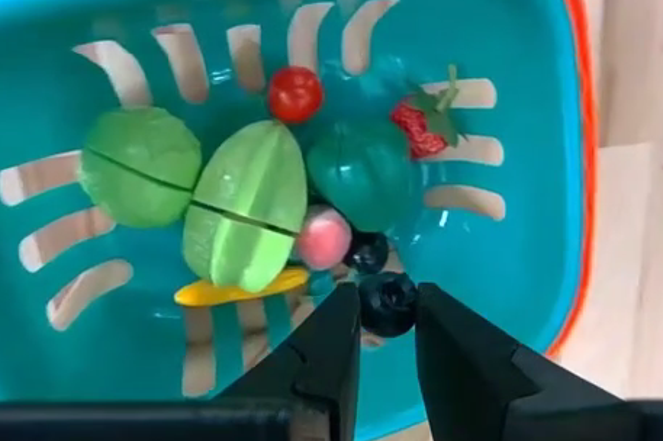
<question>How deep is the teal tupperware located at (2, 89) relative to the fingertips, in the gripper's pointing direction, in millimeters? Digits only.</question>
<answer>54</answer>
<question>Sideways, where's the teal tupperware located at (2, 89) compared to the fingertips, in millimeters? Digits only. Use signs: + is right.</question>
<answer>-119</answer>
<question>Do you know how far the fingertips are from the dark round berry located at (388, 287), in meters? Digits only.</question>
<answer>0.007</answer>
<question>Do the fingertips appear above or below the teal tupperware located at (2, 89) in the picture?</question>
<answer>below</answer>
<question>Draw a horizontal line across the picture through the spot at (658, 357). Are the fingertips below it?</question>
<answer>no</answer>
